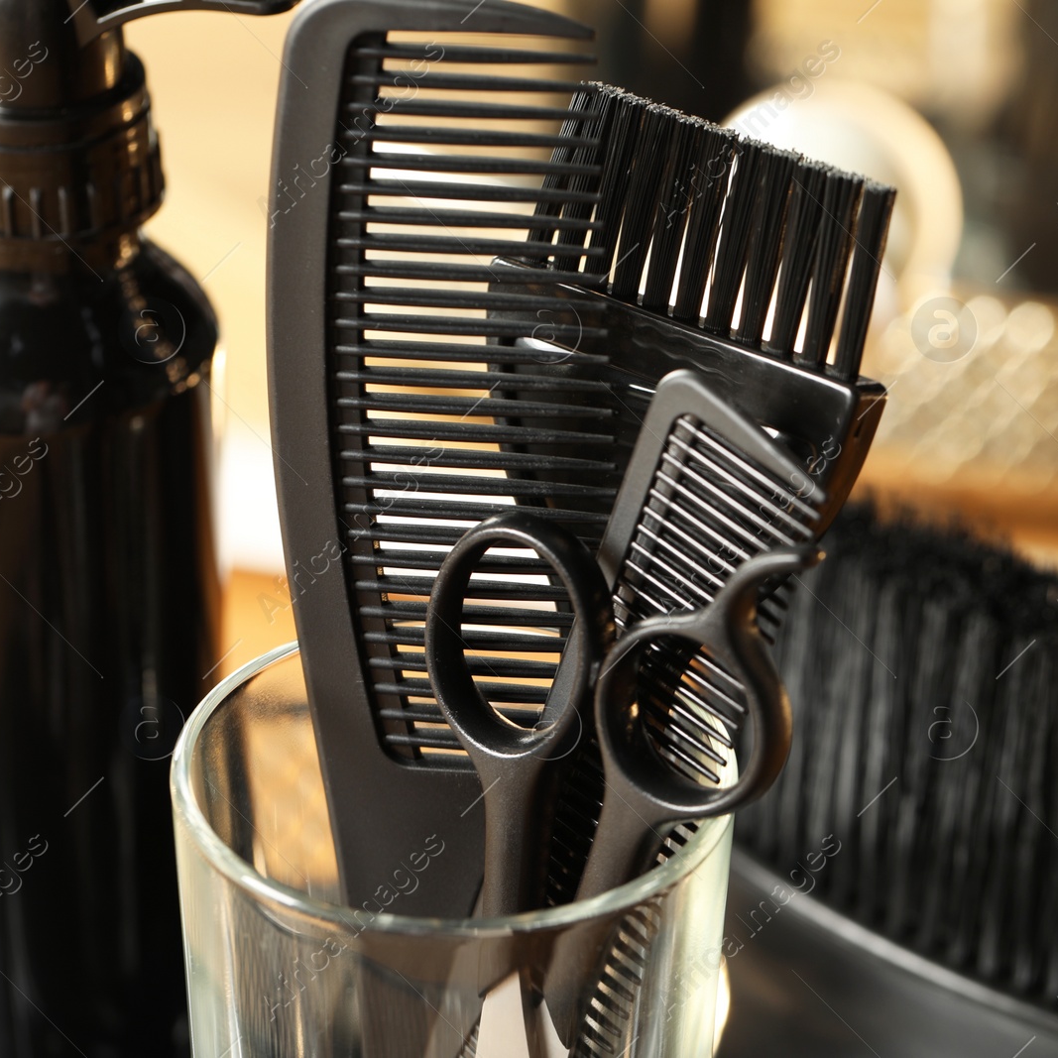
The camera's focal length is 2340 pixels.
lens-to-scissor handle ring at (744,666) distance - 11.9 inches
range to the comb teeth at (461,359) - 13.5 inches
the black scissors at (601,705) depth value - 12.4 inches
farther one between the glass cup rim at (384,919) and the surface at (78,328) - the surface at (78,328)
